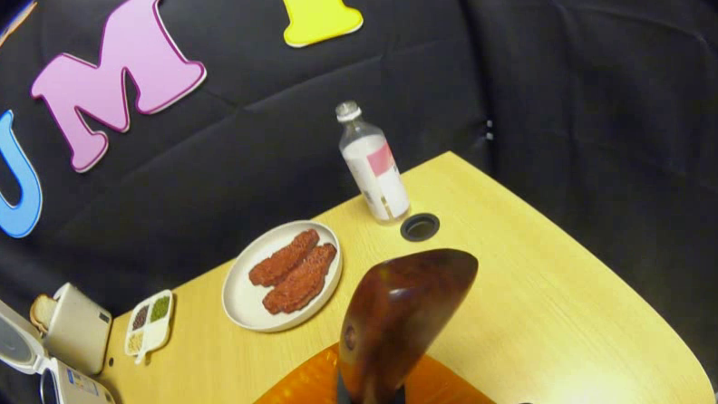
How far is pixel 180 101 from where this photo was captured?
43.7 cm

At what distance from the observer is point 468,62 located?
0.647 meters

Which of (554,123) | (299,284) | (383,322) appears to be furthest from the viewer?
(554,123)

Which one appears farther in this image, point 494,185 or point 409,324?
point 494,185

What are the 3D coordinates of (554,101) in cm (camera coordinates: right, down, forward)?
(46.7, -28.2, 54.7)

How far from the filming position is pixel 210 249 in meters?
0.593

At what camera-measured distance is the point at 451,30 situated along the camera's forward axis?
58.4 cm

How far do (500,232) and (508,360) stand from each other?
0.186 m

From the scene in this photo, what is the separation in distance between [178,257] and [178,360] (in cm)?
29.9

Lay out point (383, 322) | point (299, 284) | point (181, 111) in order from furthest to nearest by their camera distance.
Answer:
point (181, 111), point (299, 284), point (383, 322)

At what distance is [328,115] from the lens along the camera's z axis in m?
0.576

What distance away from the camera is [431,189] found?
0.464m

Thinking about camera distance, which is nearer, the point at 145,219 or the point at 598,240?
the point at 145,219

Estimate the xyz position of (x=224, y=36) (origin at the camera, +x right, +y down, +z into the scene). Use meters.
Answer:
(-0.251, -0.350, 0.413)

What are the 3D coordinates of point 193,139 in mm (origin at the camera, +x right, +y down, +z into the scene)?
(-316, -140, 481)

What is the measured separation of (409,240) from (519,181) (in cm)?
60.8

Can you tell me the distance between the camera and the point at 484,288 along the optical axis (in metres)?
0.286

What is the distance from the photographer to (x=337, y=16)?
477 mm

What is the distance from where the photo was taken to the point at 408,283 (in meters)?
0.070

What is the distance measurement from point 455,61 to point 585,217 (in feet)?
1.967

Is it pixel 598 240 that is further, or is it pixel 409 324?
pixel 598 240

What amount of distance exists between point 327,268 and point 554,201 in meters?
0.708

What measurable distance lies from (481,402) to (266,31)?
2.033ft
